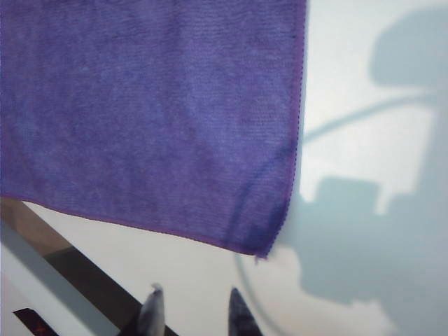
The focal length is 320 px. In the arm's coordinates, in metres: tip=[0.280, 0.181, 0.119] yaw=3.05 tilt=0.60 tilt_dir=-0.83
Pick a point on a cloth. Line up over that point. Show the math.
Cloth: at (141, 112)
Spot straight below the gripper: (281, 218)
Offset right in the image: about -0.092 m
Offset up in the image: about 0.053 m
Image right, in the arm's axes = (cos(yaw), sin(yaw)) = (cos(3.05), sin(3.05)) = (-0.996, 0.091)
Image up, in the arm's axes = (-sin(yaw), cos(yaw)) = (-0.091, -0.996)
Move = offset right * image right + offset up * image up = -0.092 * (-0.996, 0.091) + 0.053 * (-0.091, -0.996) = (0.087, -0.061) m
Goal = tip + move = (0.280, 0.181) + (0.087, -0.061) = (0.367, 0.120) m
Length of the move = sqrt(0.087^2 + (-0.061)^2) = 0.106 m
Lined up before the move (within 0.02 m)? 0.106 >= 0.02, so no
